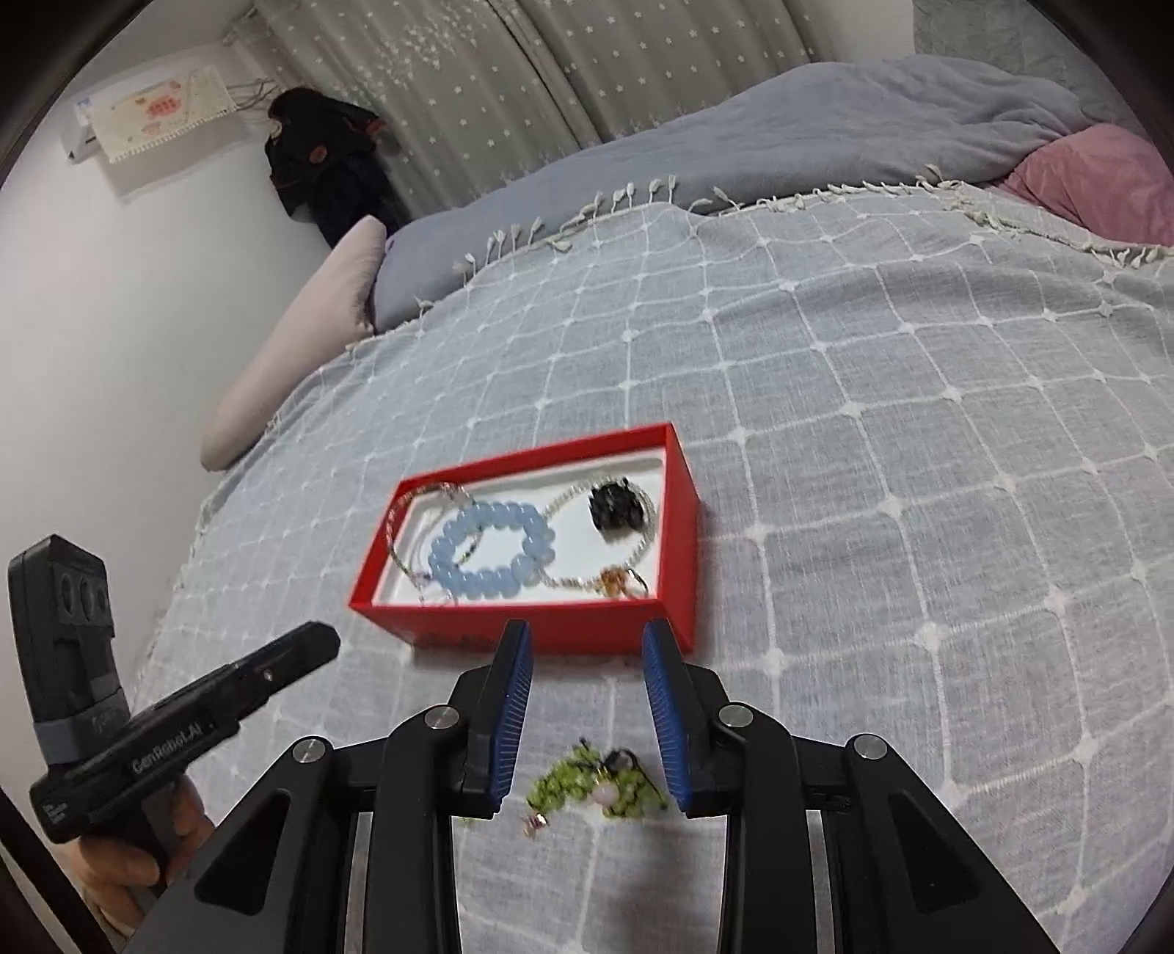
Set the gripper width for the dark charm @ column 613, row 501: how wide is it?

approx. 23 millimetres

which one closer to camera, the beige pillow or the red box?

the red box

